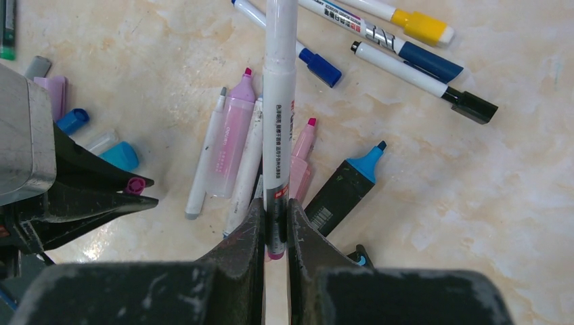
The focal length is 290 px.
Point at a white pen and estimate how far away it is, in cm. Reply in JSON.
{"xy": [194, 206], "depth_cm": 24.0}
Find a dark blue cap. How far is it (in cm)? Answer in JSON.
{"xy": [319, 67], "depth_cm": 20.9}
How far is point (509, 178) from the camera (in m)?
0.199
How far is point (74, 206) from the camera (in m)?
0.160
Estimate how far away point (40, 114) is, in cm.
13.4
